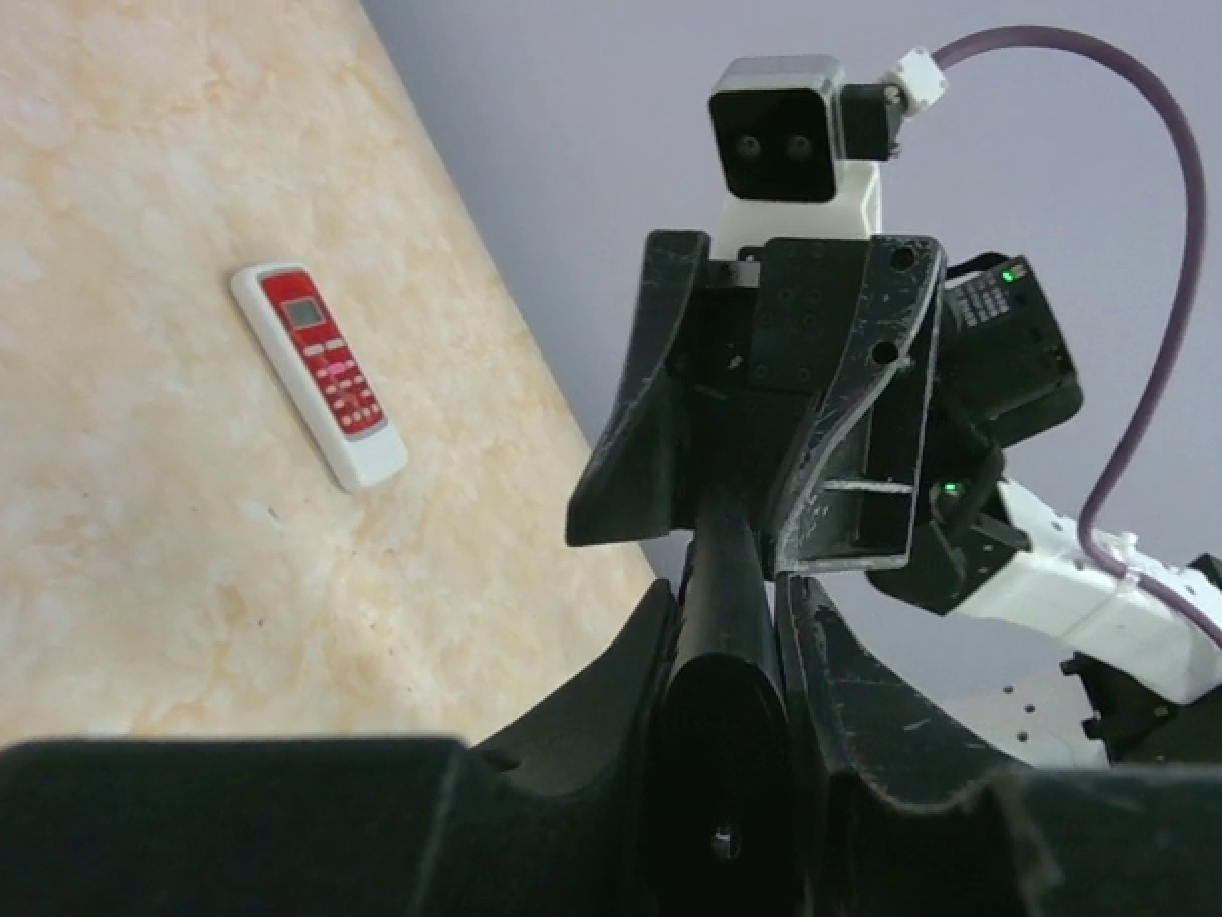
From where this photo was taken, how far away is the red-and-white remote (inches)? Around 18.7 inches.
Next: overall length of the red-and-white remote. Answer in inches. Around 5.2 inches.
